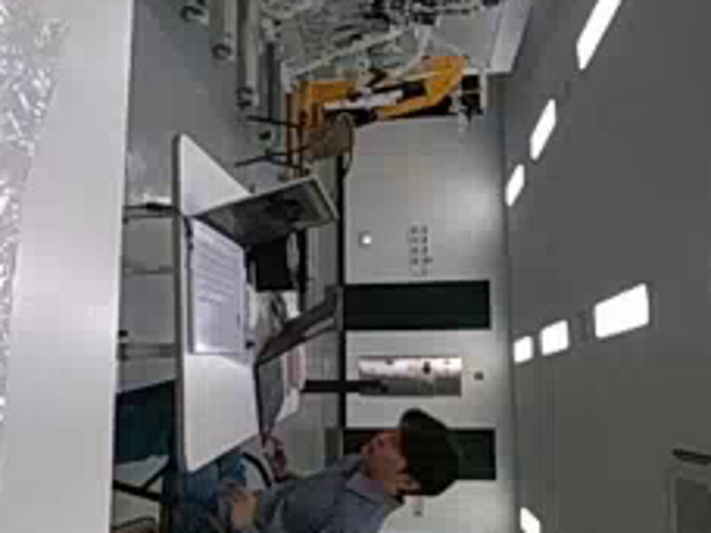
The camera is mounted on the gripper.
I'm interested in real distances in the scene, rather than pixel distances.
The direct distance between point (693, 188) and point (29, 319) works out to 4.0 metres.
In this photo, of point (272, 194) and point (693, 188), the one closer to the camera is point (272, 194).
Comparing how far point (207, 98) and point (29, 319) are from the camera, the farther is point (207, 98).
